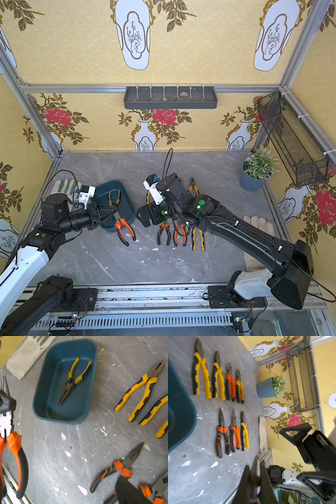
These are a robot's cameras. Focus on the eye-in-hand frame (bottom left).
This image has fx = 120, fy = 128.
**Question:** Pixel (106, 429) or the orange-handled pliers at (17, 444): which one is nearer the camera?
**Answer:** the orange-handled pliers at (17, 444)

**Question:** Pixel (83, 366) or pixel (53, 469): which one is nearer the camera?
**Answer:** pixel (53, 469)

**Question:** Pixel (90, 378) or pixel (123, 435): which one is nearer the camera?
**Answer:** pixel (123, 435)

